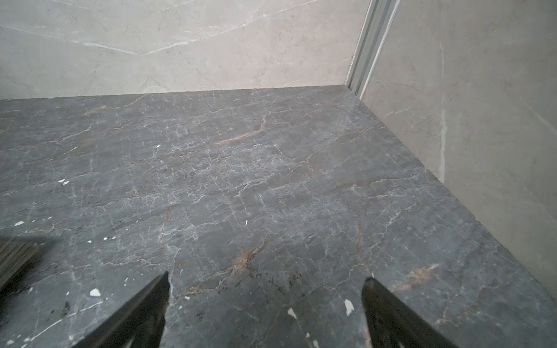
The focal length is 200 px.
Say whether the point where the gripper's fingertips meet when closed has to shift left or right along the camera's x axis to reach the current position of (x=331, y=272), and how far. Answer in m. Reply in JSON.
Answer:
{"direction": "right", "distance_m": 0.060}

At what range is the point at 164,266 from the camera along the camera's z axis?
174mm

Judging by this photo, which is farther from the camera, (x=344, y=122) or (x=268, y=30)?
(x=268, y=30)

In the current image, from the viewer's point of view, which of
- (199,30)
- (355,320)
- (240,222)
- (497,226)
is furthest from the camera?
(199,30)

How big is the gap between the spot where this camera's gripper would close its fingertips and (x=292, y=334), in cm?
8.4

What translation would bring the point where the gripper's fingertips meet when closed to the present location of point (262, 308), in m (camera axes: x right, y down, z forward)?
(-0.002, 0.051, 0.062)

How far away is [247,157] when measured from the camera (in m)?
0.271

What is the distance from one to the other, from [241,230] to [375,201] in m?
0.160

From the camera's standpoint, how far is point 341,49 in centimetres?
41.7

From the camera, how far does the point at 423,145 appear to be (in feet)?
1.088

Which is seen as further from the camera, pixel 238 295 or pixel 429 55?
pixel 429 55

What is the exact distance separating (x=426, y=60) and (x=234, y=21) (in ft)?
1.089

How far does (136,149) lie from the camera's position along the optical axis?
0.275 m

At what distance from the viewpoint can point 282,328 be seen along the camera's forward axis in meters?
0.149

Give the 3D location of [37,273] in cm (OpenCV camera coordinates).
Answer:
(-19.6, 8.0, 16.7)

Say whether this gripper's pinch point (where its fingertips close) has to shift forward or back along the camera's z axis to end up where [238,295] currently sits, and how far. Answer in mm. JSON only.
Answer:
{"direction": "forward", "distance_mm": 67}

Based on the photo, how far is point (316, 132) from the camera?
31.8 cm

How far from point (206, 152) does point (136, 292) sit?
16.8 centimetres

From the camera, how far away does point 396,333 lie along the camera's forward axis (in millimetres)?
71

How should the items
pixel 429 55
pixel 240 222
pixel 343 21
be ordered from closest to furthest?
pixel 240 222 → pixel 429 55 → pixel 343 21

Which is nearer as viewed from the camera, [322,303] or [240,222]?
[322,303]

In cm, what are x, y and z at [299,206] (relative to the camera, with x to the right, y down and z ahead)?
(3.8, 3.4, 22.2)

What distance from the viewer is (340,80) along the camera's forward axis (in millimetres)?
461

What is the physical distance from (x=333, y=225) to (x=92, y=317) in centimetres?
21.9

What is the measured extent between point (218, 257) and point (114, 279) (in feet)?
0.286

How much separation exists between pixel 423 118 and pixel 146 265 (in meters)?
0.437

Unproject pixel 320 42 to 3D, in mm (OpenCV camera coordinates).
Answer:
(112, -255, 402)
